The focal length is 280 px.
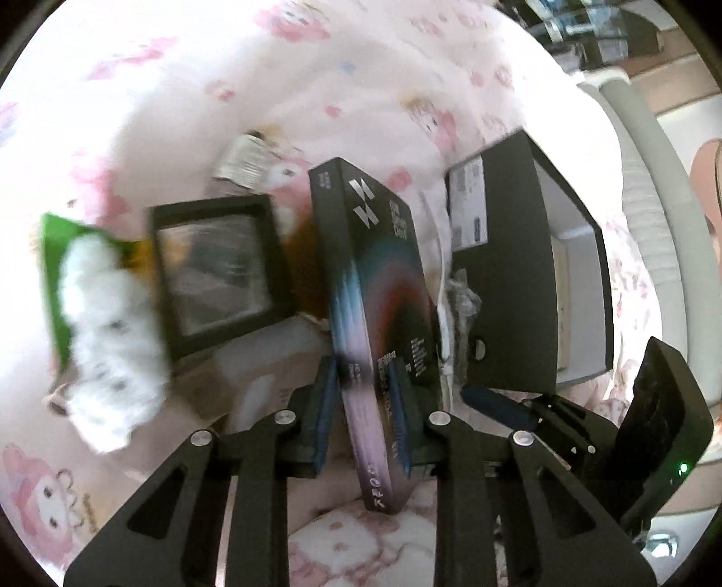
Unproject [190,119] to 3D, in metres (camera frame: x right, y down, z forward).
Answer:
(-0.133, -0.139, 0.155)

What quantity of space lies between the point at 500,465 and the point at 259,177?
0.209m

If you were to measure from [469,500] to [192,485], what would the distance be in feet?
0.238

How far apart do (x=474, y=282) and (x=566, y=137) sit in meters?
0.760

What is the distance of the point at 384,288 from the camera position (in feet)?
0.509

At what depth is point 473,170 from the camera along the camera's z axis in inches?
9.56

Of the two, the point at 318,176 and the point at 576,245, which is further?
the point at 576,245

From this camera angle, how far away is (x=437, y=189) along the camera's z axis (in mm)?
267

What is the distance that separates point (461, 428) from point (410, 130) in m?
0.285

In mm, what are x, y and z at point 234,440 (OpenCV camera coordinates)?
(-41, 47, 76)

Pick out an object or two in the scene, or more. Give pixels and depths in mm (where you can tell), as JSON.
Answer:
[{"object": "black smart-device box", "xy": [375, 272], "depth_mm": 150}, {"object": "container", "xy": [509, 272], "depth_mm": 207}, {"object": "soft cartoon-print quilt", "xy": [361, 67], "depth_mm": 241}, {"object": "black square framed case", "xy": [217, 272]}, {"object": "green packet", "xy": [54, 235]}, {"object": "grey rail", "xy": [650, 148]}]

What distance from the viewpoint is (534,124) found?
506 millimetres

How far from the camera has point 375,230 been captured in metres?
0.160

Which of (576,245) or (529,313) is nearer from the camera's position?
(529,313)

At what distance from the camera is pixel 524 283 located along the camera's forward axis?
19.3cm

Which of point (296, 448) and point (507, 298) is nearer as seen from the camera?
point (296, 448)

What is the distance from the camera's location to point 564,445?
0.388 ft

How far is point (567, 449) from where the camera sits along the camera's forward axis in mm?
115
